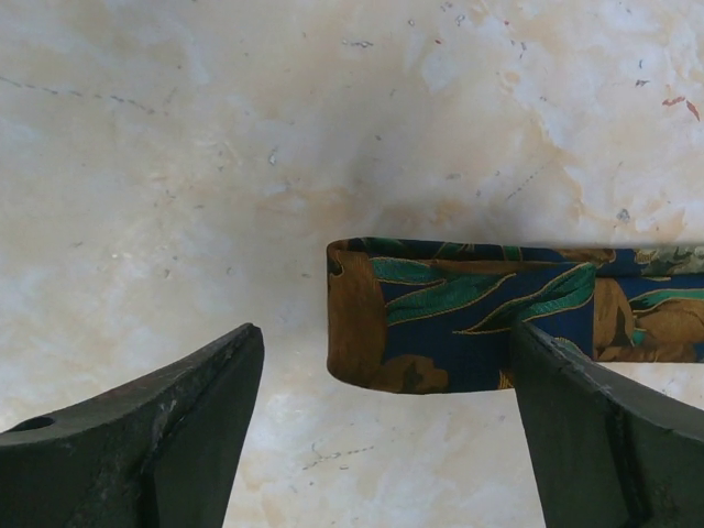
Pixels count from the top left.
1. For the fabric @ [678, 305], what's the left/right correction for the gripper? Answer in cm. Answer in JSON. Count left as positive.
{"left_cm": -14}
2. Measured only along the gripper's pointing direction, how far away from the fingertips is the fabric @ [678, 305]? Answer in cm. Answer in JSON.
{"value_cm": 5}
